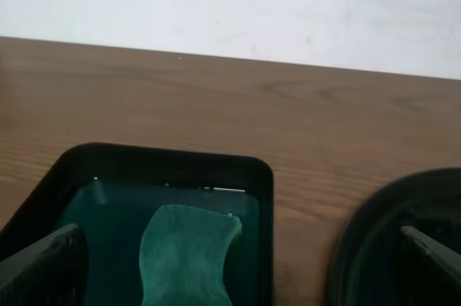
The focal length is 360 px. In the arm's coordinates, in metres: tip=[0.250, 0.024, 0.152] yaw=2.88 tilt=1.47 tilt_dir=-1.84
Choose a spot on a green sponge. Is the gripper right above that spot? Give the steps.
Green sponge: pixel (189, 234)
Where the gripper would land: below the picture
Offset right in the picture ≈ -0.029 m
Offset up in the picture ≈ 0.111 m
Picture right, in the arm's axes = (cos(yaw), sin(yaw)) = (cos(2.88), sin(2.88)) = (-0.966, 0.259)
Picture up, in the arm's axes = (-sin(yaw), cos(yaw)) = (-0.259, -0.966)
Move = offset right × picture right + offset up × picture up = -0.029 × (-0.966, 0.259) + 0.111 × (-0.259, -0.966) = (-0.001, -0.115) m
Goal = tip + move = (0.250, 0.024) + (-0.001, -0.115) = (0.249, -0.091) m
Distance to move = √((-0.001)² + (-0.115)²) = 0.115 m
Lined up (within 0.02 m)? 0.115 ≥ 0.02, so no
